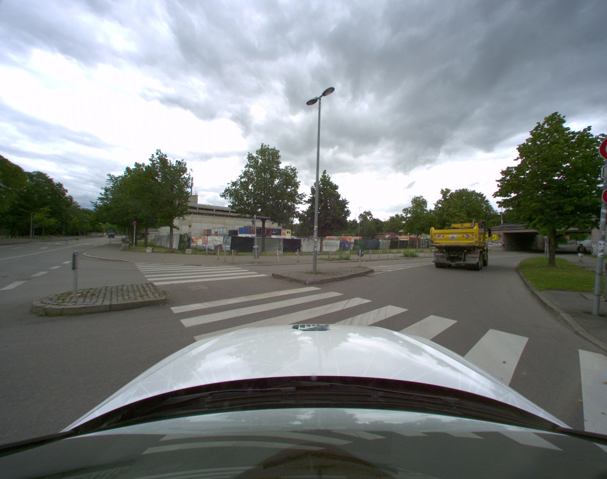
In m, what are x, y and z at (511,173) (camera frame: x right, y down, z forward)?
(12.97, -4.08, 14.49)

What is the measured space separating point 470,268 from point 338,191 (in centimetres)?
1834

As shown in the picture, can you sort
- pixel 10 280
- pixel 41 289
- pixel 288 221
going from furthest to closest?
pixel 288 221
pixel 10 280
pixel 41 289

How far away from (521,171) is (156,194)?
33018 mm

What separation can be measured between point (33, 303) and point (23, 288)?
286 cm

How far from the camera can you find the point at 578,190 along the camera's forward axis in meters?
12.2

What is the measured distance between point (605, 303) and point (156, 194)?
2886 centimetres

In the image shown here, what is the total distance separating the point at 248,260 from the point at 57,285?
10.1 metres

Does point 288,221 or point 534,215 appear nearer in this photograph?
point 534,215

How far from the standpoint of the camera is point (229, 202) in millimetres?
21625

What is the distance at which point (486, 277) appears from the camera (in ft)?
35.5

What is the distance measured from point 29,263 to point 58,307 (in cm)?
1403

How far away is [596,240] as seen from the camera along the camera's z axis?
36601mm

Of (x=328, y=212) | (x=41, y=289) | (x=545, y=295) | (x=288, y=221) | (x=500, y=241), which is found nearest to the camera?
(x=545, y=295)

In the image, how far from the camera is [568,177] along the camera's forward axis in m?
12.4

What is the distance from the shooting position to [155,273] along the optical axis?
33.3 feet

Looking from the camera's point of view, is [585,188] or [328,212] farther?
[328,212]

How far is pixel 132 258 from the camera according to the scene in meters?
16.5

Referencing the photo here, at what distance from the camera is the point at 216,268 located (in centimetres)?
1242

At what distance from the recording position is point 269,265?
14.6 m

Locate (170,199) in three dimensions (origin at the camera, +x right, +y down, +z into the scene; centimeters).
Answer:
(-1335, -373, 2204)

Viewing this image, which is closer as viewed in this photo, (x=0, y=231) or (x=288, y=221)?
(x=288, y=221)

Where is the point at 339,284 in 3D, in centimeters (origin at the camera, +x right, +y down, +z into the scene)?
(115, 169, 831)
